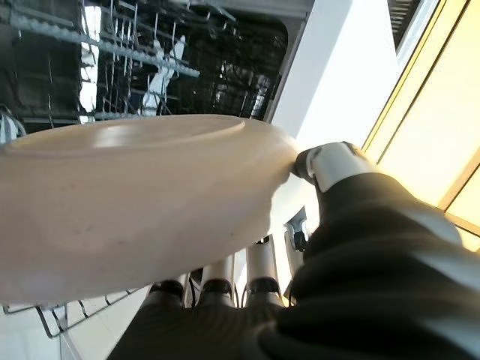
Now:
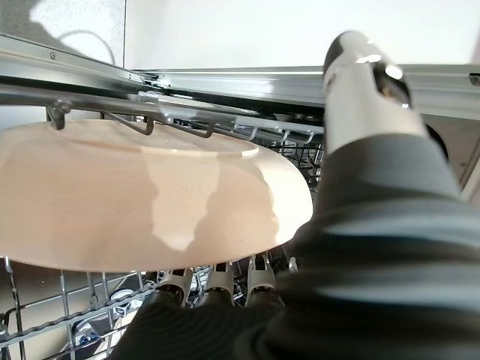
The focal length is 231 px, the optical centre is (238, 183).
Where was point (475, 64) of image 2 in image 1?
out of view
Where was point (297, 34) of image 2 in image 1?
out of view
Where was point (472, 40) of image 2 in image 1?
out of view
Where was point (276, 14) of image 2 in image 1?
out of view
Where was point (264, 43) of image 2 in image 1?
out of view
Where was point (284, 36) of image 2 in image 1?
out of view
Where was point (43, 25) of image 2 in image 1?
out of view
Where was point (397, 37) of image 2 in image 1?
out of view
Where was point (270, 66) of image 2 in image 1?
out of view
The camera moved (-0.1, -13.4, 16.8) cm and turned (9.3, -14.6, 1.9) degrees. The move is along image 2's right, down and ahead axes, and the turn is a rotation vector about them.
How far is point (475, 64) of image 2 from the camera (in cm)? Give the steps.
Same point in image 1: out of view, so can't triangulate
Depth by eye: about 11.7 cm
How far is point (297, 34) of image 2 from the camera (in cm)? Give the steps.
Same point in image 1: out of view, so can't triangulate
Depth by eye: about 19.5 cm
